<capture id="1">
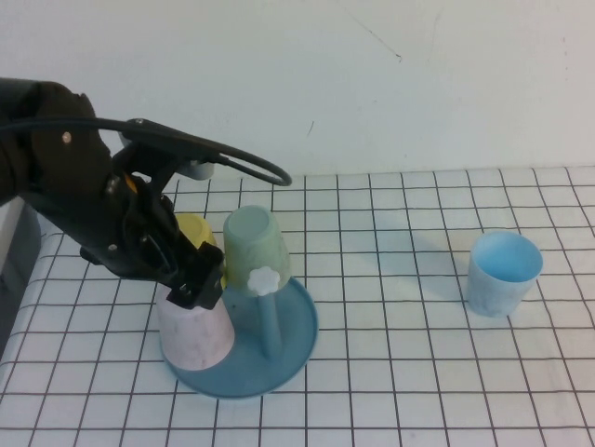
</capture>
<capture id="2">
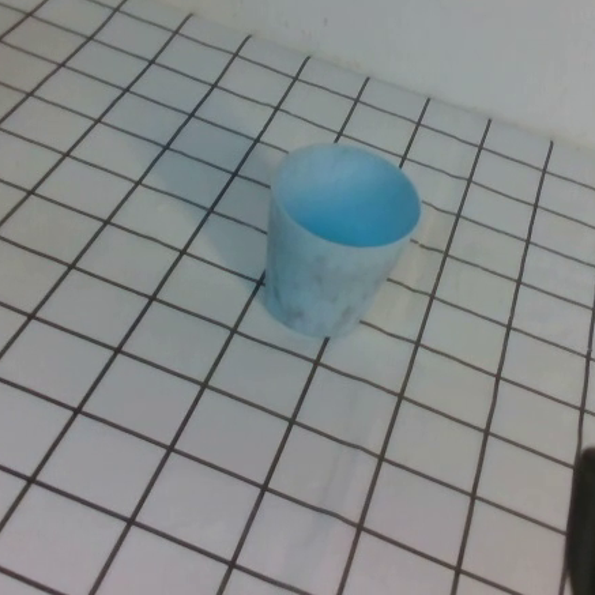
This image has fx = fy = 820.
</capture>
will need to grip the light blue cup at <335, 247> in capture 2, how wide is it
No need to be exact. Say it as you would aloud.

seven centimetres

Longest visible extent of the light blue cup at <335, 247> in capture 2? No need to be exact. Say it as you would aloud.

eleven centimetres

